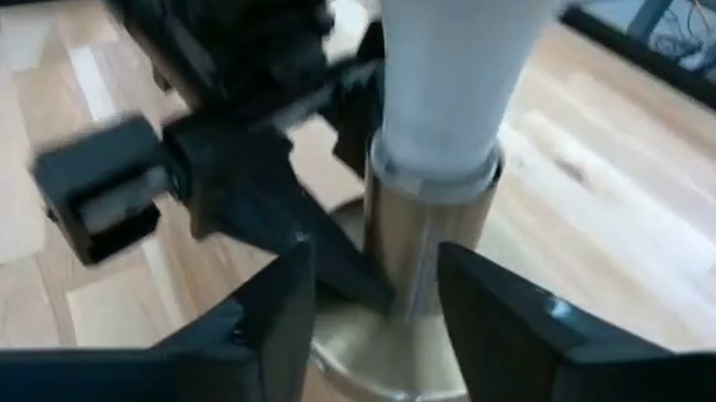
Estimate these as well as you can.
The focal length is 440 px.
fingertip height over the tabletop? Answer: 134 millimeters.
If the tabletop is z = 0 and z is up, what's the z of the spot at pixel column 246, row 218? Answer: 96 millimeters.
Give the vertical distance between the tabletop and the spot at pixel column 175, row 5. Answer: 144 millimeters.
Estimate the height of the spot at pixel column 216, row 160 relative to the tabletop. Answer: 128 millimeters.
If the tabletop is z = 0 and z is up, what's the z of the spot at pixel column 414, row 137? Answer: 147 millimeters.
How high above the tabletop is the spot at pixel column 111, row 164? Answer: 134 millimeters.
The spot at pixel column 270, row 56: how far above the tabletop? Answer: 137 millimeters.
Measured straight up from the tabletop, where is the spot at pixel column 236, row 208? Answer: 100 millimeters.
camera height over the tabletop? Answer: 224 millimeters.
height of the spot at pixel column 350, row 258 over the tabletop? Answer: 100 millimeters.
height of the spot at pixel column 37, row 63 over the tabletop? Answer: 0 millimeters.
